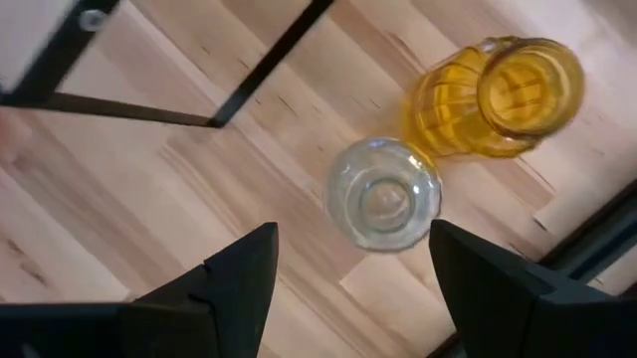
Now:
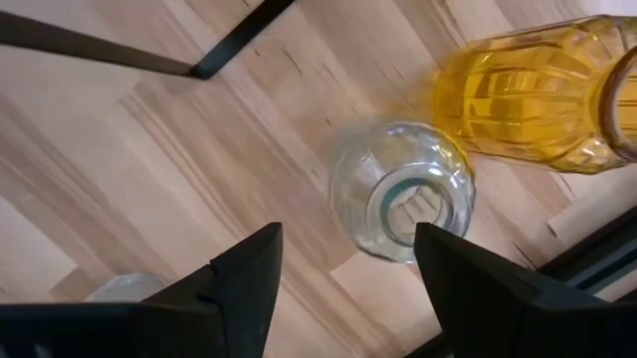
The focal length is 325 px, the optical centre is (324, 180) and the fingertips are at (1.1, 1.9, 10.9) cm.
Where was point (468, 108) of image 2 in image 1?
[421, 121]
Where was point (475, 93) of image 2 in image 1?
[422, 108]
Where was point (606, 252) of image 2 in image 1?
[593, 239]
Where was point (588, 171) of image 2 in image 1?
[507, 155]
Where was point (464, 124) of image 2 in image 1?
[422, 134]
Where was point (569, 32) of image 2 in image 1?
[465, 53]
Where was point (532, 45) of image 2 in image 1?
[446, 66]
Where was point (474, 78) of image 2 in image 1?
[421, 96]
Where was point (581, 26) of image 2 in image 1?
[473, 47]
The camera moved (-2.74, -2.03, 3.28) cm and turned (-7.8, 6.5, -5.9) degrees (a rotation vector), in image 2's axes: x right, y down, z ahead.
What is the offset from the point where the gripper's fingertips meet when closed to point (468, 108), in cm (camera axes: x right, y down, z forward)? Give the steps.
Match in image 1: (421, 121)
Lens distortion: small
Corrected for the turn = (421, 121) rotated by (7.8, -6.5, 5.9) degrees = (392, 85)
Parallax in x = 392 - 468 = -76 px
Pixels from centre = 392 - 324 = 68 px
Depth = (focal length × move right - pixels from centre × move ahead) / parallax = (325 × (-2.74) - 68 × 3.28) / (-76) = (-890.5 - 223.04) / (-76) = -1113.54 / (-76) = 14.7 cm
Right of the camera = (x - centre x) × depth / focal length = (468 - 324) × 14.7 / 325 = 6.5 cm
Down from the camera = (y - centre y) × depth / focal length = (108 - 180) × 14.7 / 325 = -3.3 cm
Offset = (right, down, depth) - fingertips = (6.5, -3.3, 14.7) - (1.1, 1.9, 10.9) = (5.4, -5.2, 3.8) cm
Between the fingers? no
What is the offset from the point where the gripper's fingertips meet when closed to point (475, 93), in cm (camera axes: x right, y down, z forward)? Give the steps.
Match in image 1: (422, 108)
Lens distortion: small
Corrected for the turn = (422, 108) rotated by (7.8, -6.5, 5.9) degrees = (395, 72)
Parallax in x = 395 - 475 = -80 px
Pixels from centre = 395 - 324 = 71 px
Depth = (focal length × move right - pixels from centre × move ahead) / parallax = (325 × (-2.74) - 71 × 3.28) / (-80) = (-890.5 - 232.88) / (-80) = -1123.38 / (-80) = 14.0 cm
Right of the camera = (x - centre x) × depth / focal length = (475 - 324) × 14.0 / 325 = 6.5 cm
Down from the camera = (y - centre y) × depth / focal length = (93 - 180) × 14.0 / 325 = -3.7 cm
Offset = (right, down, depth) - fingertips = (6.5, -3.7, 14.0) - (1.1, 1.9, 10.9) = (5.4, -5.6, 3.1) cm
Between the fingers? no
